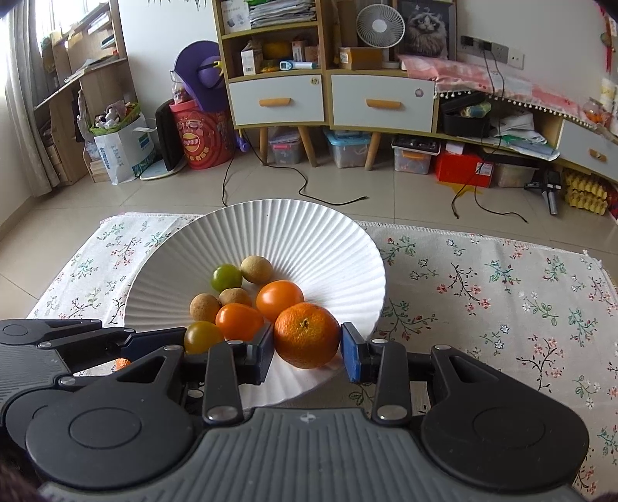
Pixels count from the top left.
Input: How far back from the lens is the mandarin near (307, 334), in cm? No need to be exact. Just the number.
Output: 13
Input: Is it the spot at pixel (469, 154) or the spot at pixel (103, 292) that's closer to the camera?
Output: spot at pixel (103, 292)
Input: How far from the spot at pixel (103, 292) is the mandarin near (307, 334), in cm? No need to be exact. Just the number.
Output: 27
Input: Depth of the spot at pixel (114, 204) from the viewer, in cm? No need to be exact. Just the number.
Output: 114
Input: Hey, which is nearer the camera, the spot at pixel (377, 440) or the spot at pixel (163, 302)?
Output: spot at pixel (377, 440)
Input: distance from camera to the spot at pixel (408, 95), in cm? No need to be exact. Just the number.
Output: 80
